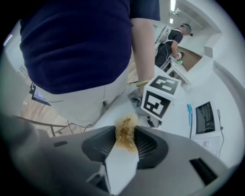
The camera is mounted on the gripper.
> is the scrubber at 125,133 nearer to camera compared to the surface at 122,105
yes
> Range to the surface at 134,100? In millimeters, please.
205
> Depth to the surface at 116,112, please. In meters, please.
0.243
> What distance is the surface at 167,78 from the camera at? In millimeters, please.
111
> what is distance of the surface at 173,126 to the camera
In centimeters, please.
27.0
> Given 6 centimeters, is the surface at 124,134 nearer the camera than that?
no
